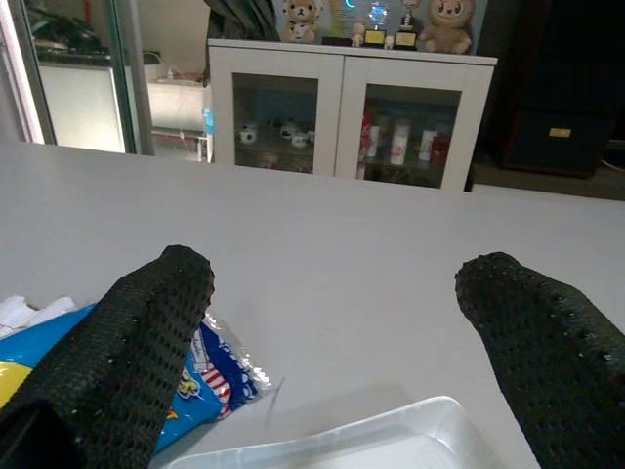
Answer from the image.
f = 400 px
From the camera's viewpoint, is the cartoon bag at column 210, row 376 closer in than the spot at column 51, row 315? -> Yes
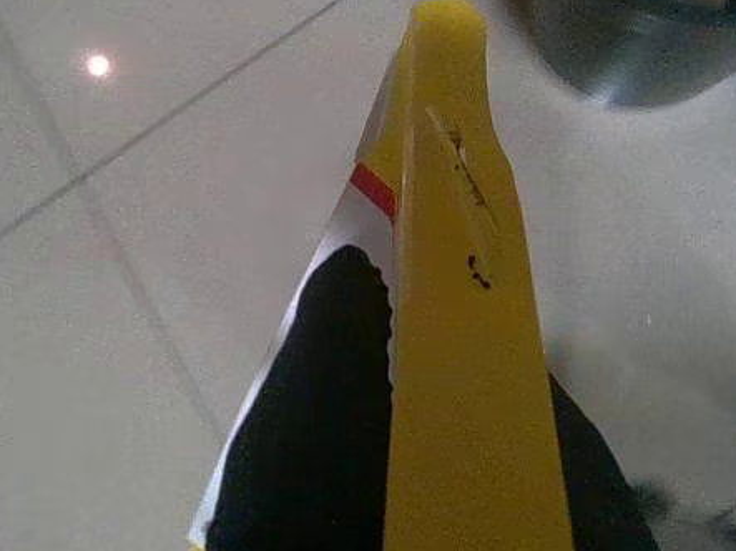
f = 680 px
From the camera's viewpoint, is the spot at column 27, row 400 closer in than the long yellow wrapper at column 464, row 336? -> No
